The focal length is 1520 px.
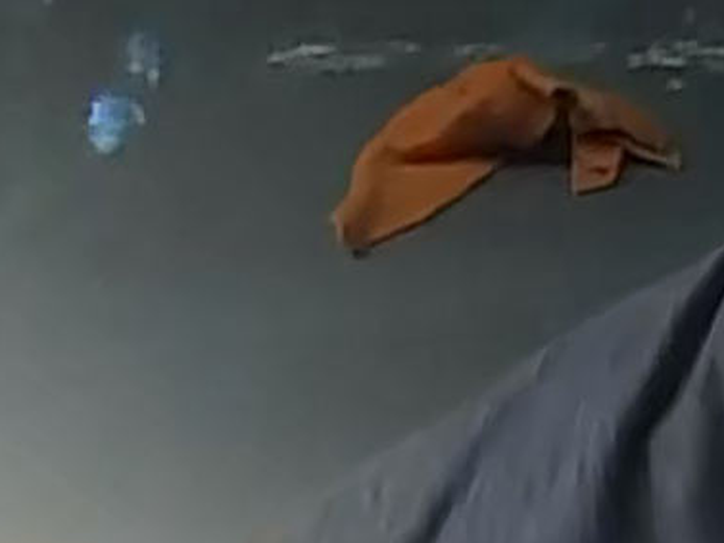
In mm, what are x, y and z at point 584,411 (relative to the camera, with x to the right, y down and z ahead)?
(36, 23, 243)

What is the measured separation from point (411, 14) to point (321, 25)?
10.5 centimetres

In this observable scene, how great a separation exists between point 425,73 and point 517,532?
1471 mm

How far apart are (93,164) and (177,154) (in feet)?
0.34

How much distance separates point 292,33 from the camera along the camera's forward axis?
1.56 metres

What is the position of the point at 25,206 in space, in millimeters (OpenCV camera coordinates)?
(-373, -72, 1723)

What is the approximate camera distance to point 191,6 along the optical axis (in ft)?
4.86

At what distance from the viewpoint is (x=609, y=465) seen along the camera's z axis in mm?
232

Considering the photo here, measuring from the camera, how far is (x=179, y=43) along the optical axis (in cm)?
154.8

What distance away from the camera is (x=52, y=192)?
67.25 inches

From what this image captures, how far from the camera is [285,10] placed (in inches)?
59.39

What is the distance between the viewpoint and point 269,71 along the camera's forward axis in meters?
1.61

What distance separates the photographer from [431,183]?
28.10 inches

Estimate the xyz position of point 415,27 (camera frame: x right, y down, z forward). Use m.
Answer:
(0.057, -0.255, 1.603)

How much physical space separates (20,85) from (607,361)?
1364 mm

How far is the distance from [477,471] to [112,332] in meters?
1.63

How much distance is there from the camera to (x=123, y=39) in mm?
1518

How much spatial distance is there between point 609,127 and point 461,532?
49.5 cm
